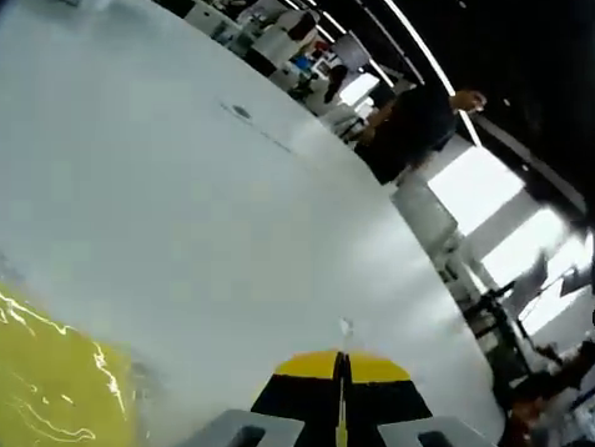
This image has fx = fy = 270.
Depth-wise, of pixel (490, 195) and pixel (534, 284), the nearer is pixel (534, 284).
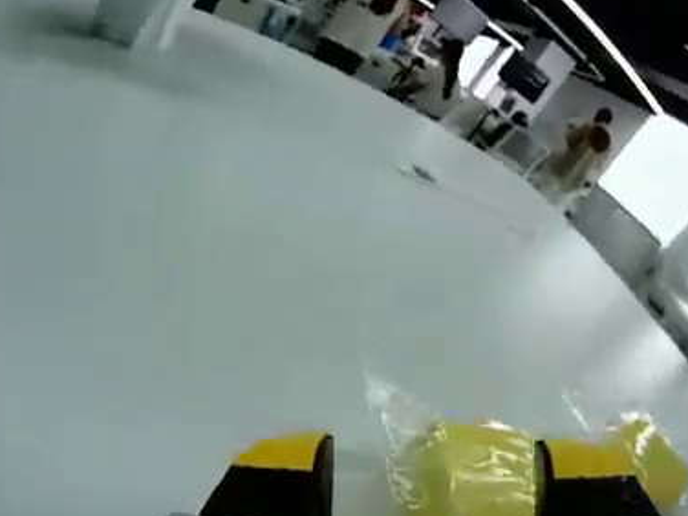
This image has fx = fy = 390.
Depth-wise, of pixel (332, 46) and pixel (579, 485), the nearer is pixel (579, 485).
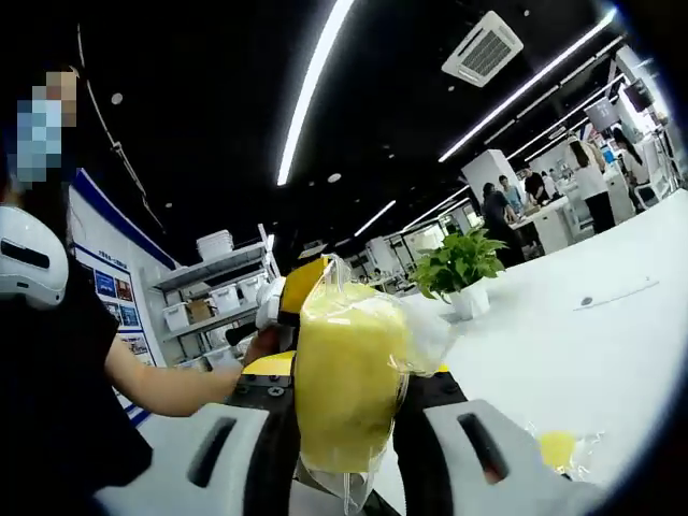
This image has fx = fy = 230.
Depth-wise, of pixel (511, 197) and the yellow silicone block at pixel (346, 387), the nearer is the yellow silicone block at pixel (346, 387).
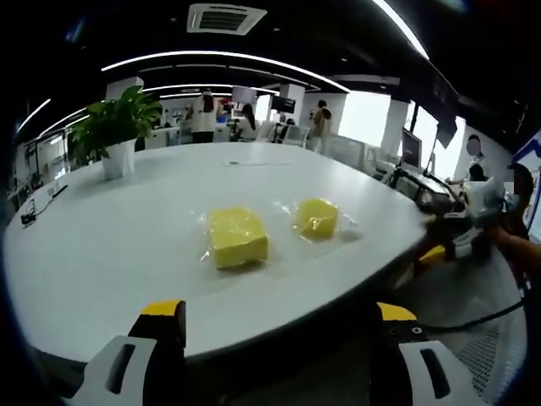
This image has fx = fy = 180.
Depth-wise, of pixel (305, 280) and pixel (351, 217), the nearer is pixel (305, 280).
